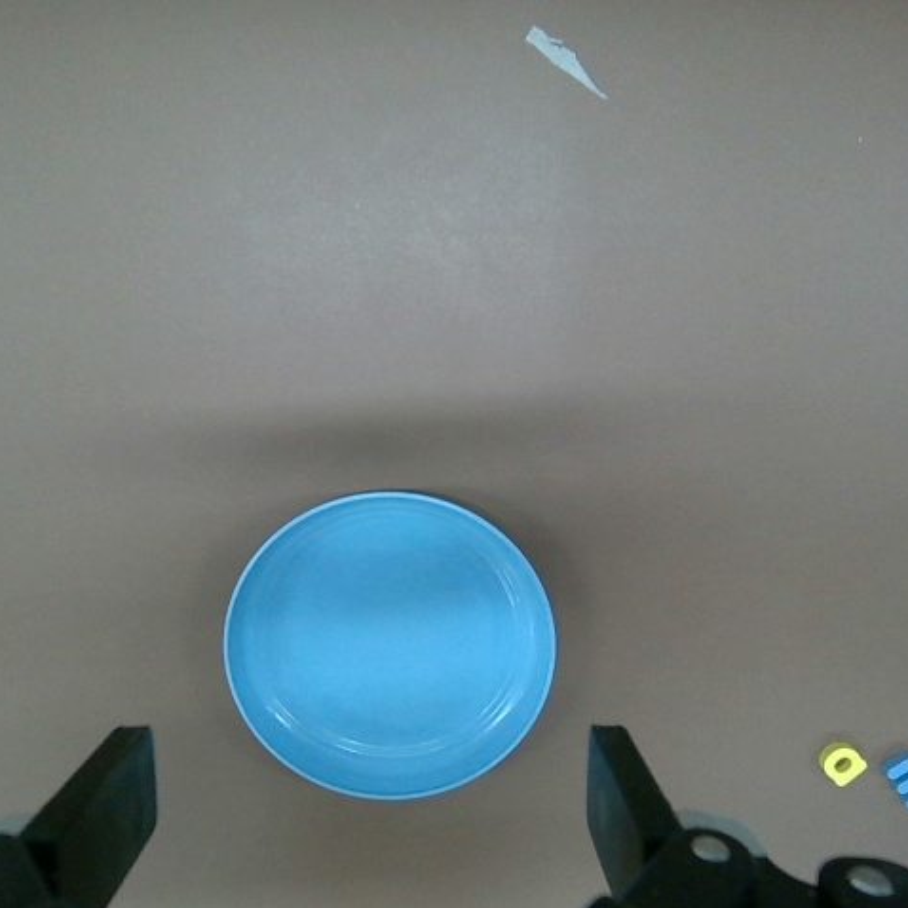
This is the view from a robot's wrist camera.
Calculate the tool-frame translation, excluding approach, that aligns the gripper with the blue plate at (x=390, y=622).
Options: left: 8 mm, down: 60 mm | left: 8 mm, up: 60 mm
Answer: left: 8 mm, down: 60 mm
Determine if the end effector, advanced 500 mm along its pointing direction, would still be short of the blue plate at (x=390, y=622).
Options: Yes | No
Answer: No
